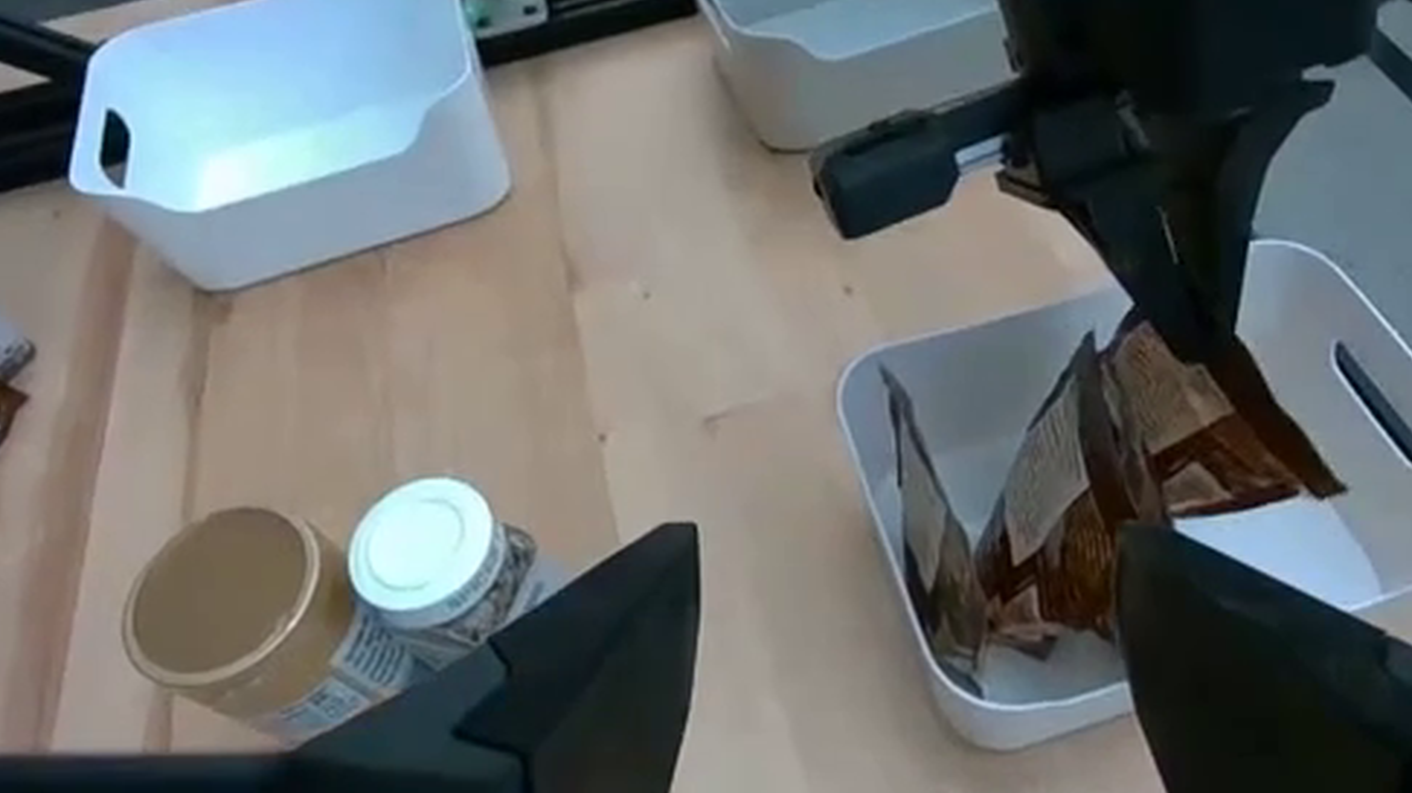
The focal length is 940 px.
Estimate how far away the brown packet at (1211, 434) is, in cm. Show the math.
True span ~ 7.3 cm
Edges: (1128, 318), (1261, 505)
Apparent span = sqrt((1261 - 1128)**2 + (505 - 318)**2) = 229 px
Depth = focal length * true span / apparent span = 940 * 7.3 / 229 = 30.0 cm
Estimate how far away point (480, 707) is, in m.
0.063
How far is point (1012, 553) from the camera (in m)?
0.327
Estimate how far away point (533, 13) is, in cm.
59.7
